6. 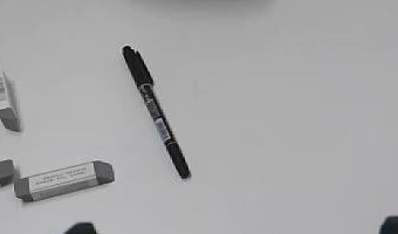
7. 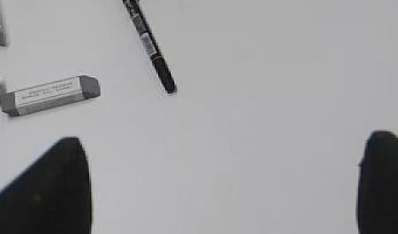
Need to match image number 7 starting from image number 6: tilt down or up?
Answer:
down
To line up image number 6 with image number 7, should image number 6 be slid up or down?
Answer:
up
